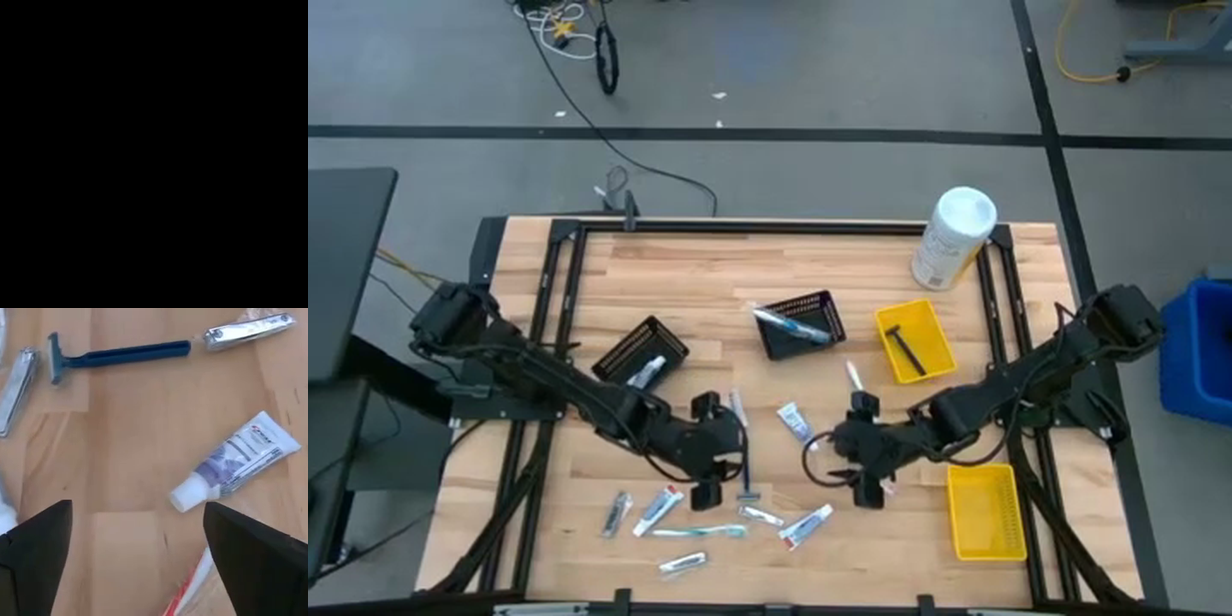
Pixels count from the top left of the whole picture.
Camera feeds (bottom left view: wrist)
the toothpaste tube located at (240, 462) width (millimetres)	28
